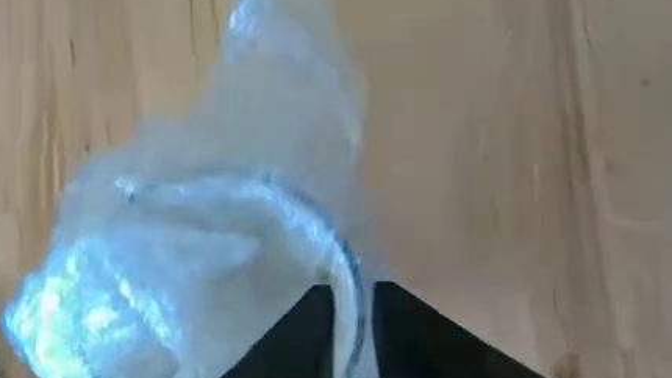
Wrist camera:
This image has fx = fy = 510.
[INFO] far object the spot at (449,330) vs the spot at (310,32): the spot at (310,32)
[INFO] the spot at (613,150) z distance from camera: 9.6 inches
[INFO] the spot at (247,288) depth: 5.3 inches
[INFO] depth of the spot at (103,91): 10.0 inches
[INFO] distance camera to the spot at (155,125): 9.9 inches
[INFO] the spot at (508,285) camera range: 9.5 inches
